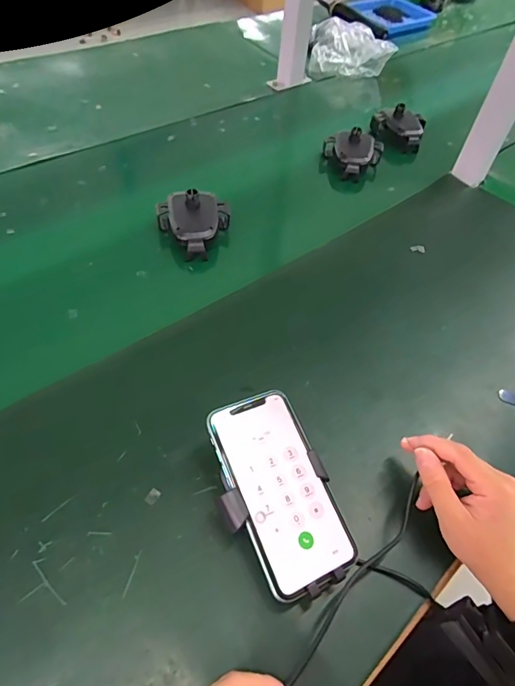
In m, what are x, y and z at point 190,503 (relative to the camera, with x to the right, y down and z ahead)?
(-0.057, 0.135, 0.360)

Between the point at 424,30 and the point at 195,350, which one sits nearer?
the point at 195,350

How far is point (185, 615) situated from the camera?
1.031ft

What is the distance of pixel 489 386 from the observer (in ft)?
1.500

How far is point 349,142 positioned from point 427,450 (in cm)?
53.5

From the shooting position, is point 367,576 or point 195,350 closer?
point 367,576

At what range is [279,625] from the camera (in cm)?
31.9

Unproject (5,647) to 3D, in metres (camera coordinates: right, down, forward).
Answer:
(-0.172, 0.208, 0.291)

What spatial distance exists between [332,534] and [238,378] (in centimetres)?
17.3

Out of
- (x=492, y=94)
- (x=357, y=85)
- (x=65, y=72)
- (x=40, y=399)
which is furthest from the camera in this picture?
(x=357, y=85)

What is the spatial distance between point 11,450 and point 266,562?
23.9 cm

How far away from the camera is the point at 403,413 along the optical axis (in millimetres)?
429

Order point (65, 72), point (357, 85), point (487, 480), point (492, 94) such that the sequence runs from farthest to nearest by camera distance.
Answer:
point (357, 85), point (65, 72), point (492, 94), point (487, 480)

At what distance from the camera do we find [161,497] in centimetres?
36.1

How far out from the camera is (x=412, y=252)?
22.74 inches

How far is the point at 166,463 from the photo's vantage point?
379mm

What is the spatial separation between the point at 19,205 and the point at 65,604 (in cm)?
48.9

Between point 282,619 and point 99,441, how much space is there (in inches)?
8.30

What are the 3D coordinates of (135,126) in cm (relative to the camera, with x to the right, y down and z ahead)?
(-20.0, -35.7, 70.2)

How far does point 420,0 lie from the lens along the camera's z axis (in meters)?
1.130

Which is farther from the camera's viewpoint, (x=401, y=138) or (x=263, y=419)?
(x=401, y=138)

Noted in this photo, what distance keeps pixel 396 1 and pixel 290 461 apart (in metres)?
1.296

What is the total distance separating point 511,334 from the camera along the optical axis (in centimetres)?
50.4
